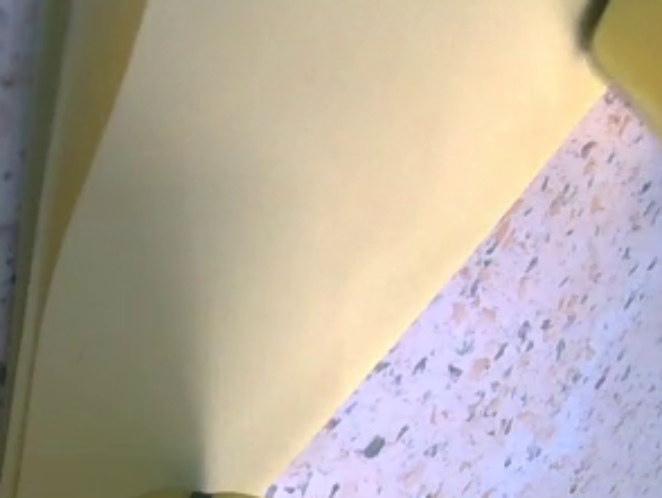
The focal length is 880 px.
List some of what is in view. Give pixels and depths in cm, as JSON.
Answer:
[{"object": "paper", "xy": [325, 174], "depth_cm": 8.6}]

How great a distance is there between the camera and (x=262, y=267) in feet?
0.279

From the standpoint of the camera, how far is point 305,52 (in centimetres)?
7.7

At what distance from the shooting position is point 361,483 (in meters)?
0.119

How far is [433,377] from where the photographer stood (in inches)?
4.71

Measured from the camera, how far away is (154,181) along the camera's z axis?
71mm

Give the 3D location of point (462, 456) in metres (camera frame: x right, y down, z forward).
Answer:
(0.019, 0.031, 0.137)

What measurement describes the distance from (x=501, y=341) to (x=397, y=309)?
0.097 feet

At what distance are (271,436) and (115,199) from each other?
0.131 feet

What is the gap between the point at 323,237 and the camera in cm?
9.0

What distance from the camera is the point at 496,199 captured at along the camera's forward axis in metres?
0.111

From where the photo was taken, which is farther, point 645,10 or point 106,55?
point 645,10

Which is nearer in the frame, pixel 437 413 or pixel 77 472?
pixel 77 472

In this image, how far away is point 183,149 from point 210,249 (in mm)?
11

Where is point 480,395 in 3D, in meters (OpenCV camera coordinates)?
(0.021, 0.021, 0.132)

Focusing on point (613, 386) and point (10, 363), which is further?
point (613, 386)

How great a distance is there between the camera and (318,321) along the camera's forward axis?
95mm
